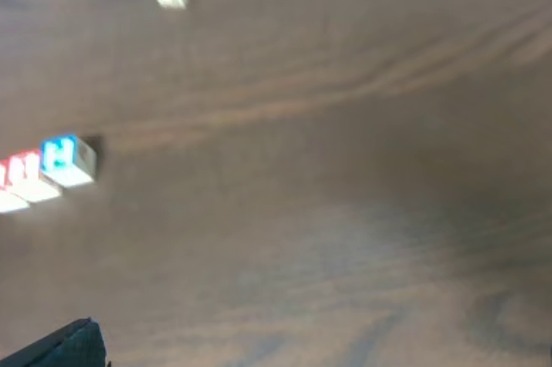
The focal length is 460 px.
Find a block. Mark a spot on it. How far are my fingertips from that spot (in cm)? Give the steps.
Where the fingertips would meet: pixel (320, 355), depth ≈ 9.5 cm
Block: pixel (67, 157), depth ≈ 37.4 cm
Forward = object depth - fingertip depth = 37.4 - 9.5 = 27.9 cm
Right of the fingertips ≈ -20.7 cm
Down from the fingertips ≈ -5.8 cm
Straight-line distance = sqrt(forward^2 + right^2 + down^2) = sqrt(27.9^2 + (-20.7)^2 + (-5.8)^2) = 35.2 cm
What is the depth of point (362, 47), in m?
0.418
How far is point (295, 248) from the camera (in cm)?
34.9
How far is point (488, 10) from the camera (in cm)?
41.6
